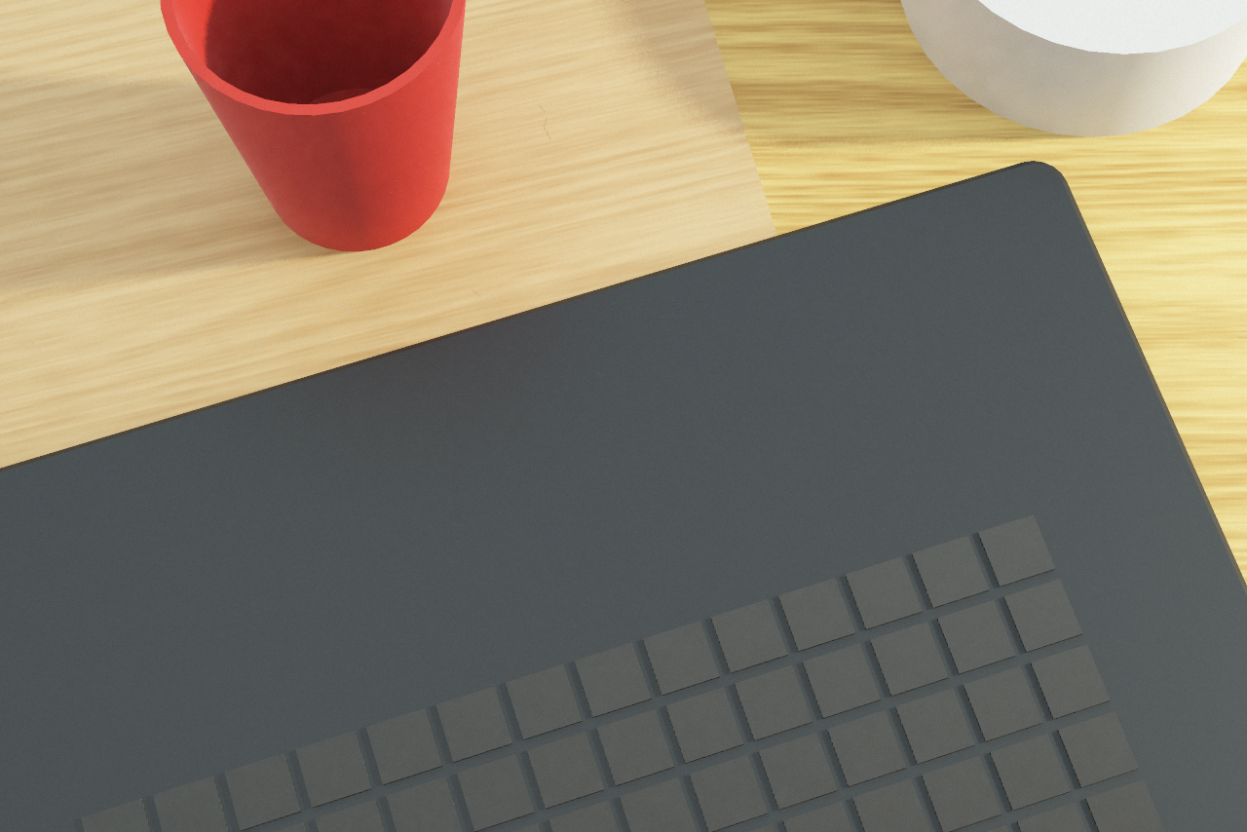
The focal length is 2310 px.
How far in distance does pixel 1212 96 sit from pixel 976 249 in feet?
0.309

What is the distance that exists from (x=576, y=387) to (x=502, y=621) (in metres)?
0.070

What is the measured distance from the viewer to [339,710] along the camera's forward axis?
603mm

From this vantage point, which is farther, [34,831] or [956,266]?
[956,266]

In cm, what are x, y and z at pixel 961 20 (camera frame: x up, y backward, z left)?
(11.2, -65.6, -9.6)

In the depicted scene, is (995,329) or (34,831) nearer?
(34,831)

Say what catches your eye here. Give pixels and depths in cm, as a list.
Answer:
- cup (346, 147): 58.8 cm

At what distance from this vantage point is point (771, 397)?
2.085 ft

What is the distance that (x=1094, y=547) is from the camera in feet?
2.033

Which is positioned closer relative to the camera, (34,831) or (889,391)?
(34,831)

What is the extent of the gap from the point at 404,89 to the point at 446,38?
0.66 inches

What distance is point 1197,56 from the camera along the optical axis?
0.645m

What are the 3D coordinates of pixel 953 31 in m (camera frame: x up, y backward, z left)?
(0.111, -0.664, -0.095)

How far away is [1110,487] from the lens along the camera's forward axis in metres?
0.626

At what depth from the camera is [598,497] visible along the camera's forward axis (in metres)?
0.625

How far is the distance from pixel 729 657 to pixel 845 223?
13.2 cm

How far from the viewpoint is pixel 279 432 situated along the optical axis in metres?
0.632

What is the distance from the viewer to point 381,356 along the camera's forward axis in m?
0.641
